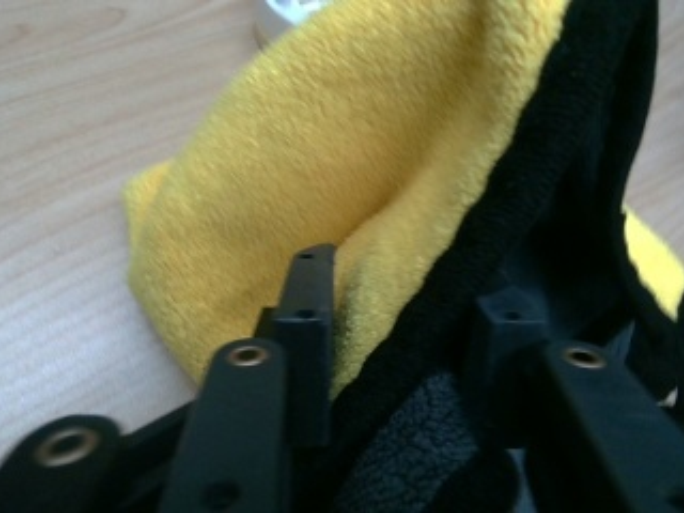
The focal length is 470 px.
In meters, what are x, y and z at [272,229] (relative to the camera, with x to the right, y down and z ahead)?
(-0.016, -0.006, 0.108)

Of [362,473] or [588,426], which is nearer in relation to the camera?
[588,426]

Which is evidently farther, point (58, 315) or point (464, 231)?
point (58, 315)

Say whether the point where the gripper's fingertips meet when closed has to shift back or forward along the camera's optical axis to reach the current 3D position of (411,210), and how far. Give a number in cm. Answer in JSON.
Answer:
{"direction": "back", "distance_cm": 2.4}

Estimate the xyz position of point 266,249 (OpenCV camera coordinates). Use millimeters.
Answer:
(-18, -2, 111)

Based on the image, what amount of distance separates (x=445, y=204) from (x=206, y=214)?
0.057 metres

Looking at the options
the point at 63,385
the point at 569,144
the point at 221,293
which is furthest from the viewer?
the point at 63,385

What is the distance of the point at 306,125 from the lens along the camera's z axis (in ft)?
0.363

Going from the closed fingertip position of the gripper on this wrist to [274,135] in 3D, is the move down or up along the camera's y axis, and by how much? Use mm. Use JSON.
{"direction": "up", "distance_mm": 37}

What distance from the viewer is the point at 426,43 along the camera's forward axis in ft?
0.317

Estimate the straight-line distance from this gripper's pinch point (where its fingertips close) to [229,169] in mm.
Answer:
48

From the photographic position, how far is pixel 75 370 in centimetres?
14.0

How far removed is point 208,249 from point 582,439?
0.287 feet

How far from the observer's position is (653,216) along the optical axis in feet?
0.740

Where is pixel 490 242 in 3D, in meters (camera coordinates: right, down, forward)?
(0.025, -0.002, 0.079)

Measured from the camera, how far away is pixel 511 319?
0.077m

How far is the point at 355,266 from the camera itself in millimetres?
96

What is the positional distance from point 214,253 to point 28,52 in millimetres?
158

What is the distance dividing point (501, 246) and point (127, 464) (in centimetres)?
6.5

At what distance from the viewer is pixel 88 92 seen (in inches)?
7.57

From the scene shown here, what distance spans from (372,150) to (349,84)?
0.054ft

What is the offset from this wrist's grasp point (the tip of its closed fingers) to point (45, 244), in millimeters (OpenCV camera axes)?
(-110, -12, 43)

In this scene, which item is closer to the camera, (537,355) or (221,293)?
(537,355)

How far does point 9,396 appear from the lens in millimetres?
132

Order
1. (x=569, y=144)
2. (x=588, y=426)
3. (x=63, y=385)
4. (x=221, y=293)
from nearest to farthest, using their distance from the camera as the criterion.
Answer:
(x=588, y=426)
(x=569, y=144)
(x=221, y=293)
(x=63, y=385)

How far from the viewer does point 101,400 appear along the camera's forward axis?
0.137m
